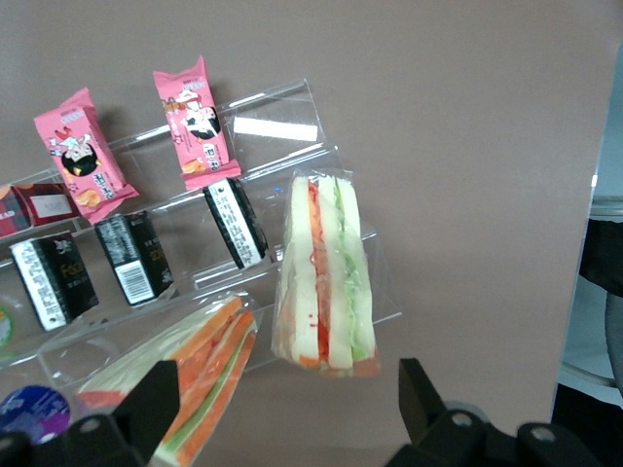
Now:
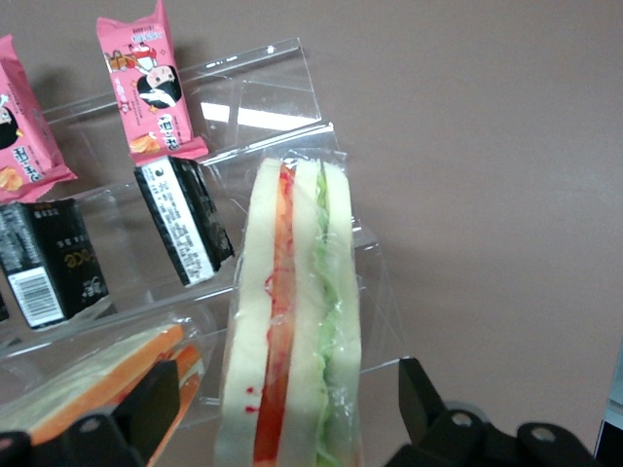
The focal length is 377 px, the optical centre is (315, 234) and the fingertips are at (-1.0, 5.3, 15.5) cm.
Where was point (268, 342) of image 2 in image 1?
[317, 291]
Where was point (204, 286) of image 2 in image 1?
[254, 269]
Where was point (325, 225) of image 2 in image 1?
[342, 220]
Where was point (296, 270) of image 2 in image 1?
[327, 250]
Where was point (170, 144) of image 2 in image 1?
[213, 166]
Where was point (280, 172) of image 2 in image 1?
[308, 186]
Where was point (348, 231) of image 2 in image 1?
[357, 224]
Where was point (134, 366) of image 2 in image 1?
[217, 321]
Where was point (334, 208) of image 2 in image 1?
[347, 209]
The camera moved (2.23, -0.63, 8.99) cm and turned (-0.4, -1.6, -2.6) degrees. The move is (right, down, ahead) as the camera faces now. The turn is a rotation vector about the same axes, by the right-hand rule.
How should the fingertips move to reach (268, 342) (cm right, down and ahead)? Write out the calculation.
Same point in image 1: (317, 291)
Lens distortion: small
Without the rotation = (317, 291) rotated by (0.4, 1.6, 2.6) degrees = (325, 289)
Parallax in x = 325 − 268 = 57 px
Pixels from centre = 325 − 315 = 10 px
Depth = (focal length × move right − pixels from centre × move ahead) / parallax = (377 × 2.23 − 10 × 8.99) / 57 = (840.71 − 89.9) / 57 = 750.81 / 57 = 13.2 cm
Right of the camera = (x − centre x) × depth / focal length = (268 − 315) × 13.2 / 377 = -1.6 cm
Down from the camera = (y − centre y) × depth / focal length = (342 − 234) × 13.2 / 377 = 3.8 cm
Offset = (right, down, depth) − fingertips = (-1.6, 3.8, 13.2) − (-1.0, 5.3, 15.5) = (-0.6, -1.5, -2.3) cm
Would closing now pinch that exact spot? maybe
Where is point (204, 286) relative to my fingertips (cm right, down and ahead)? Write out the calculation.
Same point in image 1: (254, 269)
Lens distortion: small
Without the rotation = (254, 269) rotated by (0.4, 1.6, 2.6) degrees = (263, 264)
Parallax in x = 263 − 204 = 59 px
Pixels from centre = 263 − 315 = -52 px
Depth = (focal length × move right − pixels from centre × move ahead) / parallax = (377 × 2.23 − (-52) × 8.99) / 59 = (840.71 − (-467.48)) / 59 = 1308.19 / 59 = 22.2 cm
Right of the camera = (x − centre x) × depth / focal length = (204 − 315) × 22.2 / 377 = -6.5 cm
Down from the camera = (y − centre y) × depth / focal length = (286 − 234) × 22.2 / 377 = 3.1 cm
Offset = (right, down, depth) − fingertips = (-6.5, 3.1, 22.2) − (-1.0, 5.3, 15.5) = (-5.5, -2.2, 6.7) cm
Would closing now pinch that exact spot? no
